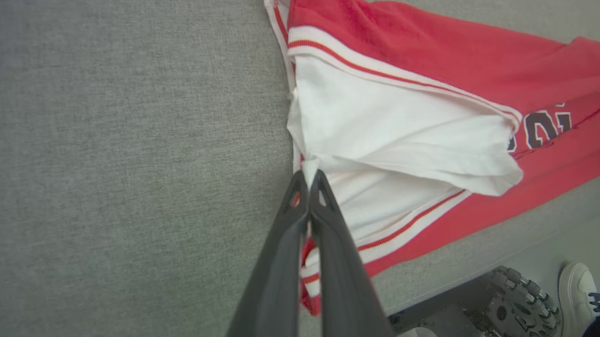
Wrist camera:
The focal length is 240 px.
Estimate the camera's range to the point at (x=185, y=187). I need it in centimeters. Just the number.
12.8
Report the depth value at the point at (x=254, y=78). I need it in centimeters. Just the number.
14.0
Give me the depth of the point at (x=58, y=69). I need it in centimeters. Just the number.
11.6
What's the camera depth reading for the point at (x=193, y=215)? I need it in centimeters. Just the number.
12.8
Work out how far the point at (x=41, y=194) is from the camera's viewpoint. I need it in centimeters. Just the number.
11.1
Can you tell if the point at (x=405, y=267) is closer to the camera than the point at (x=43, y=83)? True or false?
False.
